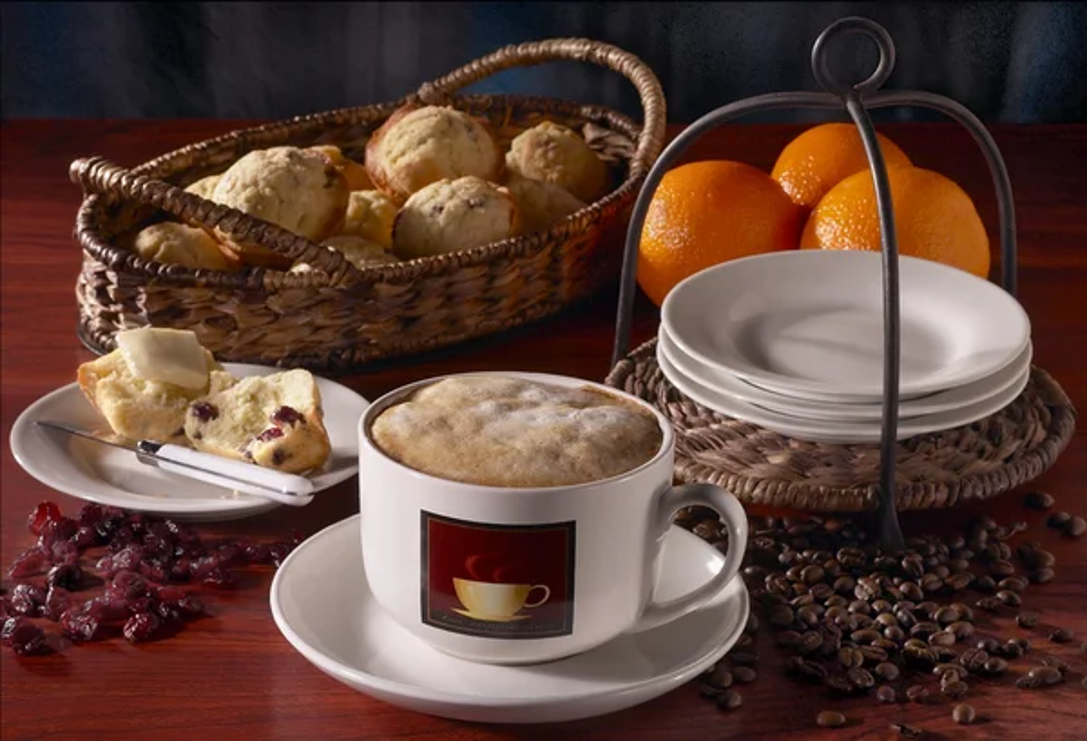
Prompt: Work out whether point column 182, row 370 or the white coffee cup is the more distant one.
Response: point column 182, row 370

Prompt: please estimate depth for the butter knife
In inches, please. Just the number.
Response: 37.4

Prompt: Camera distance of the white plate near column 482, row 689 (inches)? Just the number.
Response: 31.5

